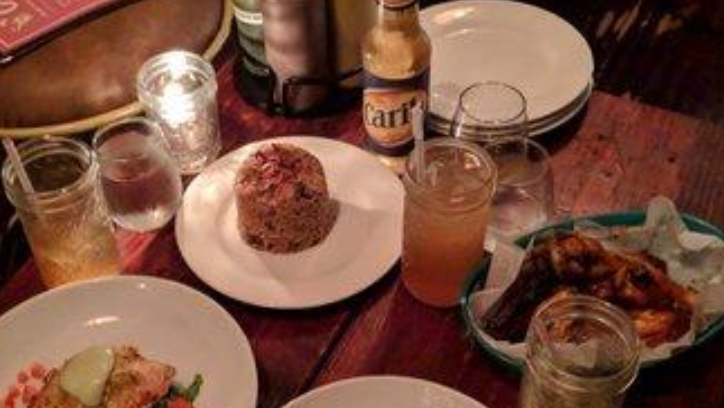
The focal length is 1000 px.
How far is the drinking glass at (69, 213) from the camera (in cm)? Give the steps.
Edge pixels: (40, 138), (78, 282)
Actual size: about 19.3 cm
Apparent size = sqrt((78 - 40)^2 + (282 - 138)^2) = 149 px
Depth = focal length * actual size / apparent size = 1000 * 19.3 / 149 = 129.5 cm
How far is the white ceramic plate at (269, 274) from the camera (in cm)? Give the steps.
Edge pixels: (175, 223), (403, 223)
Actual size: about 30.6 cm
Apparent size = 403 - 175 = 228 px
Depth = focal length * actual size / apparent size = 1000 * 30.6 / 228 = 134.2 cm
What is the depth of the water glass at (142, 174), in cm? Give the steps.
Edge pixels: (123, 120), (155, 231)
Actual size: about 16.0 cm
Apparent size = sqrt((155 - 123)^2 + (231 - 120)^2) = 116 px
Depth = focal length * actual size / apparent size = 1000 * 16.0 / 116 = 137.9 cm
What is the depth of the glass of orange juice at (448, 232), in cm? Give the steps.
Edge pixels: (457, 139), (430, 305)
Actual size: about 20.6 cm
Apparent size = sqrt((457 - 430)^2 + (305 - 139)^2) = 168 px
Depth = focal length * actual size / apparent size = 1000 * 20.6 / 168 = 122.6 cm
